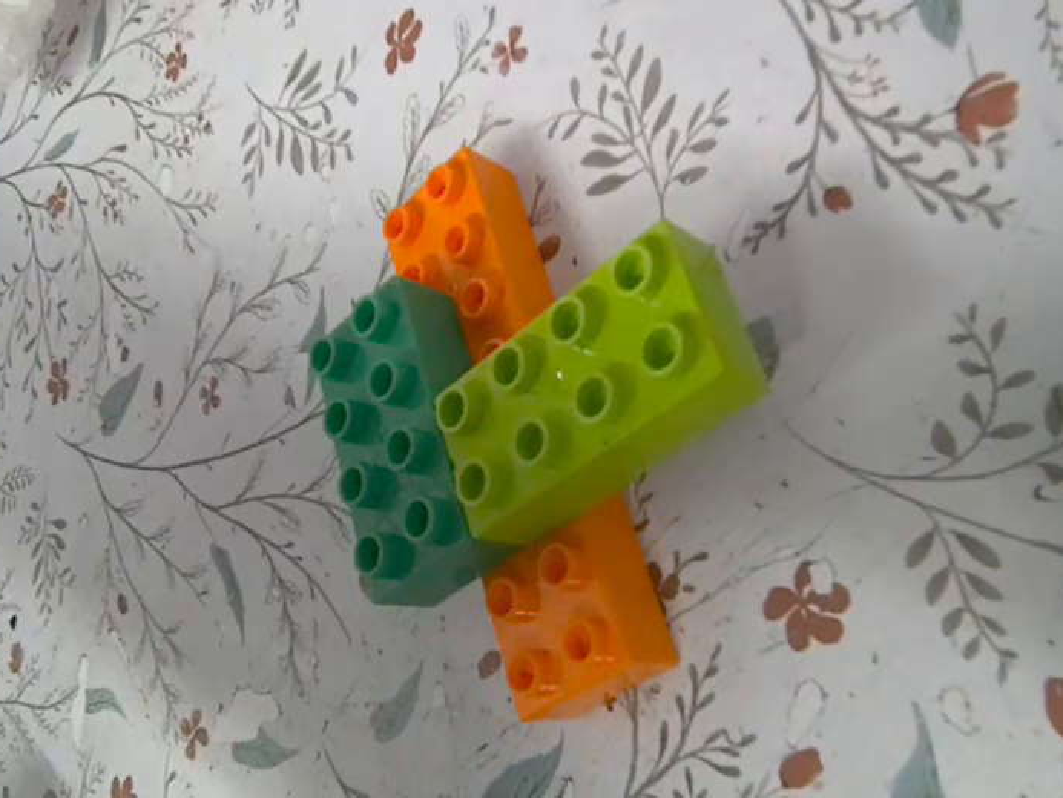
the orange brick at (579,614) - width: 4 cm
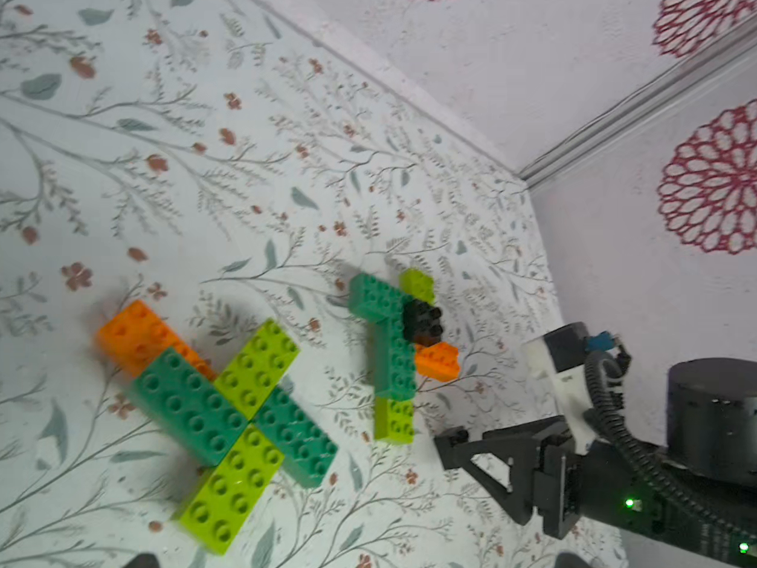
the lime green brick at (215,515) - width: 3 cm
